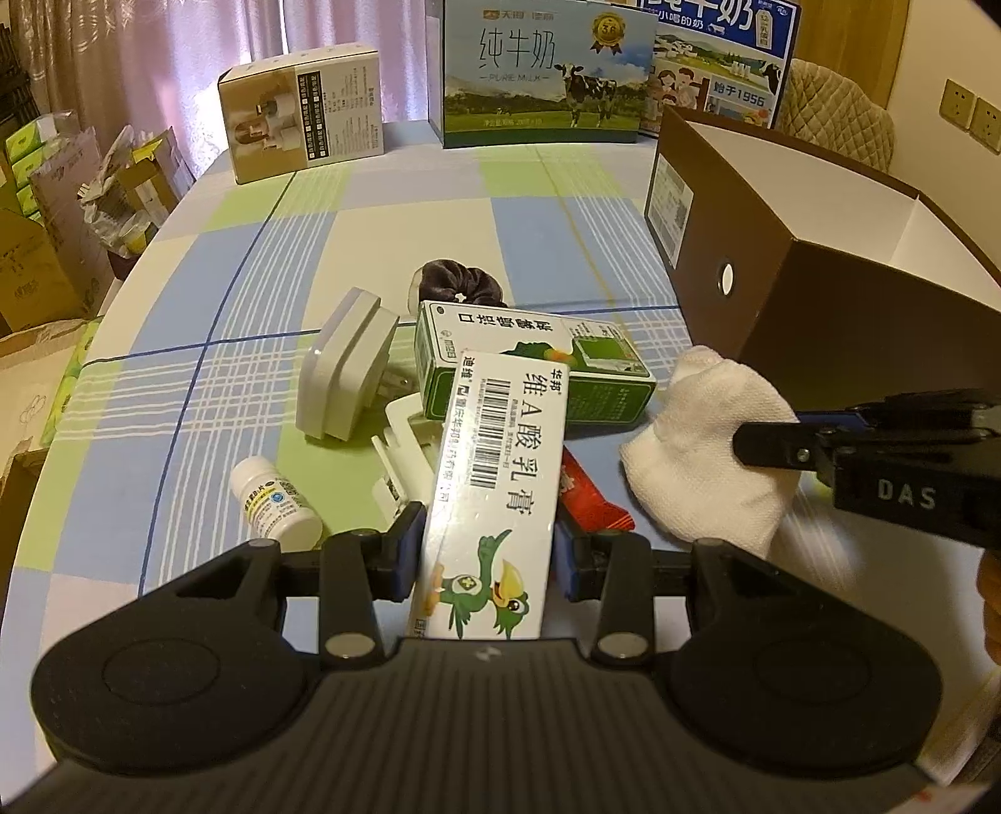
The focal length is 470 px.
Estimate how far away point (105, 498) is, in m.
0.201
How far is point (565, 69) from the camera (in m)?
0.457
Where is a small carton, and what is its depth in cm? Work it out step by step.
Position in the image: (488, 532)
Opposite edges: (434, 491), (555, 509)
Size in pixels = √((555 - 434)² + (509 - 491)²) = 122 px
Real size ≈ 3.7 cm
Depth = focal length · real size / size in pixels = 470 · 3.7 / 122 = 14.3 cm
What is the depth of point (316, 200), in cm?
41.7
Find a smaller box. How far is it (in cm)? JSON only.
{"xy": [304, 108], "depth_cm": 41.5}
